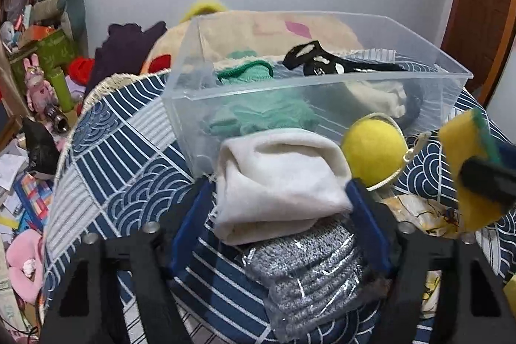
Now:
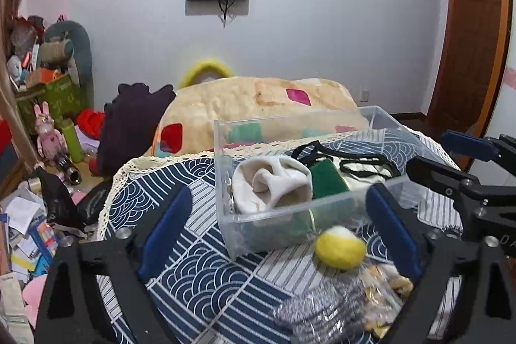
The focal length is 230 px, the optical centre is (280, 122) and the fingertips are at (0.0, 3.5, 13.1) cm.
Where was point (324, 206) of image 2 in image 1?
[322, 86]
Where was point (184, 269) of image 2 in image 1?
[136, 192]
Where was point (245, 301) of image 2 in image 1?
[205, 240]
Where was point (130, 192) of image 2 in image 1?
[95, 110]
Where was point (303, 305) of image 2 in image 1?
[289, 249]
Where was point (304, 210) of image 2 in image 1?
[293, 87]
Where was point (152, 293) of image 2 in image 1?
[93, 224]
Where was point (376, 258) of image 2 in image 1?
[398, 189]
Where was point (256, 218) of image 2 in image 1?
[222, 95]
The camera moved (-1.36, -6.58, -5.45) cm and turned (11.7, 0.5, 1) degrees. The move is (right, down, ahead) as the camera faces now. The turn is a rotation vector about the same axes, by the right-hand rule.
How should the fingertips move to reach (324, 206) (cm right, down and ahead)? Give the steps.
Match in image 1: (322, 86)
Lens distortion: too large to triangulate
Depth ≈ 18.4 cm
Right of the camera ≈ 3.8 cm
Down from the camera ≈ 7.1 cm
Offset = (right, down, depth) − fingertips = (3.8, 7.1, 18.4) − (0.0, 3.5, 13.1) = (3.8, 3.6, 5.3) cm
Is that point where the fingertips would close? no
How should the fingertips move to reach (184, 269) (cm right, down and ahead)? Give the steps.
Match in image 1: (136, 192)
Lens distortion: large, but it mostly cancels out here
Corrected for the turn = (136, 192) rotated by (-11.7, -0.5, -1) degrees = (122, 251)
Shift in x = 122 − 184 = -62 px
Pixels from centre = 122 − 280 = -158 px
Depth = (focal length × move right − pixels from centre × move ahead) ÷ shift = (230 × (-1.36) − (-158) × (-5.45)) ÷ (-62) = (-312.8 − 861.1) ÷ (-62) = -1173.9 ÷ (-62) = 18.9 cm
Right of the camera ≈ -10.0 cm
Down from the camera ≈ 15.3 cm
Offset = (right, down, depth) − fingertips = (-10.0, 15.3, 18.9) − (0.0, 3.5, 13.1) = (-10.0, 11.8, 5.8) cm
Is that point where the fingertips would close? no
